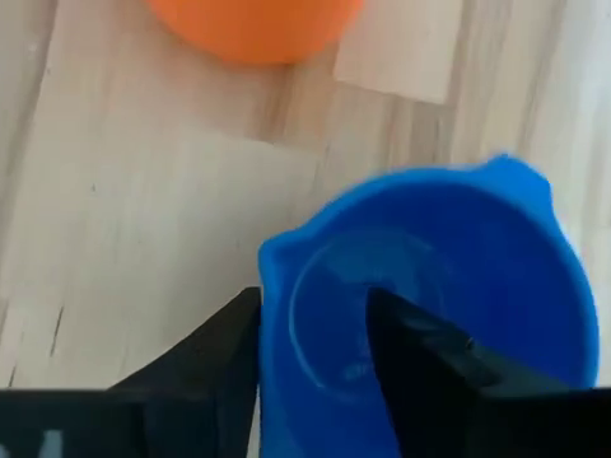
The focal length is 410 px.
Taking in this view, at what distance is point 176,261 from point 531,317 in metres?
0.103

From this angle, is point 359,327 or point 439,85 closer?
point 359,327

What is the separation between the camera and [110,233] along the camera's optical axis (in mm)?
127

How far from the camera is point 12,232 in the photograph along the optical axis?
4.78 inches

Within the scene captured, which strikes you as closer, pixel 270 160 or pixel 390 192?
pixel 390 192

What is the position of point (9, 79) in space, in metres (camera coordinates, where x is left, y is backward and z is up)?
(0.093, -0.123, 0.047)

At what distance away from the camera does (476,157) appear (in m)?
0.150

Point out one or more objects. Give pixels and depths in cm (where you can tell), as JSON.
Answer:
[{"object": "orange cup", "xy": [253, 23]}, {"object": "blue cup", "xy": [435, 299], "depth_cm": 12.4}]

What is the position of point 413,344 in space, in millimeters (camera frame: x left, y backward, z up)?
(-20, -79, -22)

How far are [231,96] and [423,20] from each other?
74 mm

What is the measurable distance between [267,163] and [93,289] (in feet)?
0.225

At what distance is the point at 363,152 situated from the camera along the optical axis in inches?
5.63

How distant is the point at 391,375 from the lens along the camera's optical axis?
8.9cm

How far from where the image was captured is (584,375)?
3.92 inches

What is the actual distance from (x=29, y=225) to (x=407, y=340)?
0.380 feet

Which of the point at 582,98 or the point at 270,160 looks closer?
the point at 270,160

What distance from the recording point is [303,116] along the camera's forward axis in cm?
14.0

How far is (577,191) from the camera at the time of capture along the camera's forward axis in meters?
0.157
